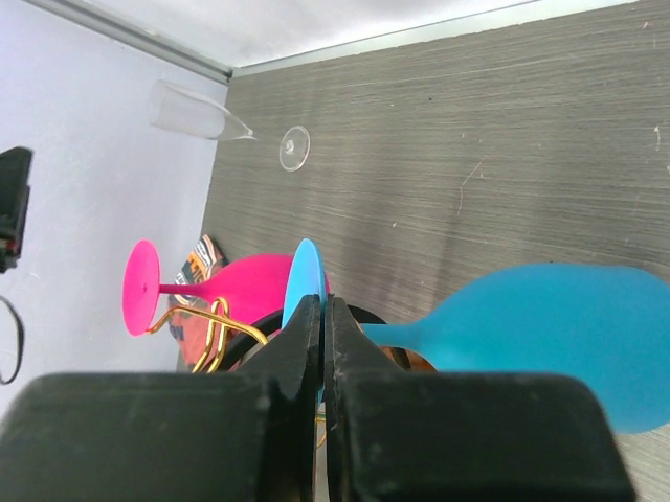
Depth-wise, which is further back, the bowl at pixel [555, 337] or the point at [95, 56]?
point at [95, 56]
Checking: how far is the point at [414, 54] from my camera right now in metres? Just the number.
0.471
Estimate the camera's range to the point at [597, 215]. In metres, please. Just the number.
0.326
